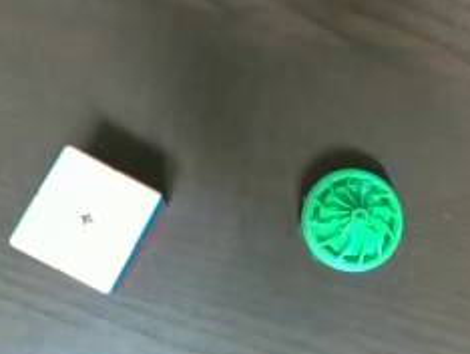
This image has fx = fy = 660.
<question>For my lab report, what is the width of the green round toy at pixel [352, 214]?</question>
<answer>5.1 centimetres</answer>
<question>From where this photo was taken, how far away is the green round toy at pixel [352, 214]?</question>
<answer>32.9 centimetres</answer>
